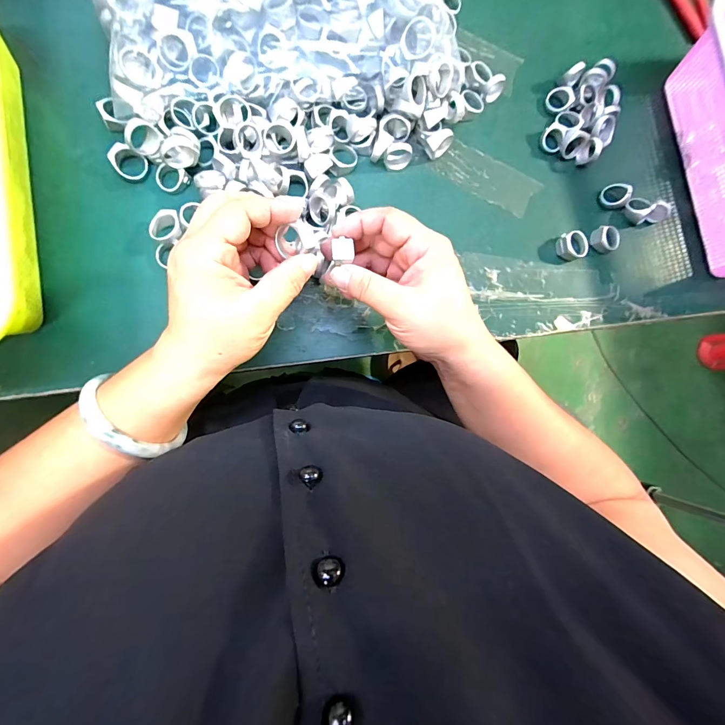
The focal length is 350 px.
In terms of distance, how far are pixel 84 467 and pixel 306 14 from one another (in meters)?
0.375

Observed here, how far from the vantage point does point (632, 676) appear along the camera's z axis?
0.404ft

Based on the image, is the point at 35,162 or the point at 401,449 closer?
the point at 401,449

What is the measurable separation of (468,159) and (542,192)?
8.1 cm

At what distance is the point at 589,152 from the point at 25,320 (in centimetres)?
49.2

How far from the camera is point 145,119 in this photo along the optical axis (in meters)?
0.276

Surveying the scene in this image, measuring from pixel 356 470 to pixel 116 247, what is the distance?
10.83 inches

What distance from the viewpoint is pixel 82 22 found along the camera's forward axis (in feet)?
0.999

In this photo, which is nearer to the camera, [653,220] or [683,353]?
[653,220]

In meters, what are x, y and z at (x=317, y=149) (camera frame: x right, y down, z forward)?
(-0.037, -0.176, 0.293)

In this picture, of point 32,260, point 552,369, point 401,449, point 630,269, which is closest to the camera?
point 401,449

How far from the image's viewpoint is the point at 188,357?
8.20 inches

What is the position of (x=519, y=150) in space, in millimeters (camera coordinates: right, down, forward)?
(152, -205, 344)

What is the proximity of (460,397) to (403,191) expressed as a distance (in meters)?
0.195

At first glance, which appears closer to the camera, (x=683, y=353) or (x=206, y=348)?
(x=206, y=348)

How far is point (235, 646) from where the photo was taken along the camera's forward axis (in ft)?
0.400

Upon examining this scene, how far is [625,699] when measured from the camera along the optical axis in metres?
0.118

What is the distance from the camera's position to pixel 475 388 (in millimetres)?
249

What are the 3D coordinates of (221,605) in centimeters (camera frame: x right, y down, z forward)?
(-5.2, 9.0, 13.1)

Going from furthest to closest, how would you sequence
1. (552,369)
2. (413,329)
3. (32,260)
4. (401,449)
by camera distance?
(552,369)
(32,260)
(413,329)
(401,449)

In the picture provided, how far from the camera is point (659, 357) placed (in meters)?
1.212

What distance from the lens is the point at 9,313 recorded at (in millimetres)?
208

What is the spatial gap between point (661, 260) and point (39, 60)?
0.587 m
